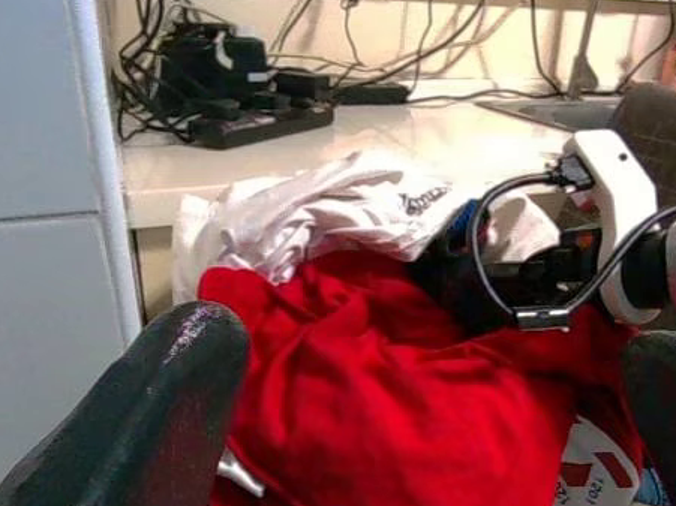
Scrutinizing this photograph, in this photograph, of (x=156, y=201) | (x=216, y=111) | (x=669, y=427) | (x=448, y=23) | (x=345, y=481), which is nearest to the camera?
(x=669, y=427)

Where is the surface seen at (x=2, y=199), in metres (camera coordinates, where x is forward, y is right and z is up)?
(0.321, -0.169, 0.026)

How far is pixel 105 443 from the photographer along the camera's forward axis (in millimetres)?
62

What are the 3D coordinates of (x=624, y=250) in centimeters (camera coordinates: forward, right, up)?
(31.6, 15.3, 0.1)

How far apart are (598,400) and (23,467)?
1.133 ft

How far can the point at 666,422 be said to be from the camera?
87 mm

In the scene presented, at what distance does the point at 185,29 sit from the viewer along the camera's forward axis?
0.850 meters

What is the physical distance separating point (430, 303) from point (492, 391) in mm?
99

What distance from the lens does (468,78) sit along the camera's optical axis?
1109 millimetres

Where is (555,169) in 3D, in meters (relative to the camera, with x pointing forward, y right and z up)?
(0.353, 0.128, 0.049)

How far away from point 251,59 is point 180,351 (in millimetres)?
788

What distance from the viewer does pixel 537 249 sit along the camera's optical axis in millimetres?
411

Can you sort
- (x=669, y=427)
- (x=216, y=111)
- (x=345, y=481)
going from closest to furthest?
(x=669, y=427) < (x=345, y=481) < (x=216, y=111)

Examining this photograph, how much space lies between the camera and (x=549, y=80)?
3.804 ft

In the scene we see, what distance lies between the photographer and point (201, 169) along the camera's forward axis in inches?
24.89

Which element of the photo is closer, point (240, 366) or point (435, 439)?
point (240, 366)

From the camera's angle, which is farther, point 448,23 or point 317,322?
point 448,23

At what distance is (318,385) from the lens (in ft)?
1.039

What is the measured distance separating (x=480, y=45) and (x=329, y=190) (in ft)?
2.552

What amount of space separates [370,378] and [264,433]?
0.062m

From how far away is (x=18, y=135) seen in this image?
312mm

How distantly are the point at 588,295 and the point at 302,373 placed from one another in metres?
0.160

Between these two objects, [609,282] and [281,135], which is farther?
[281,135]
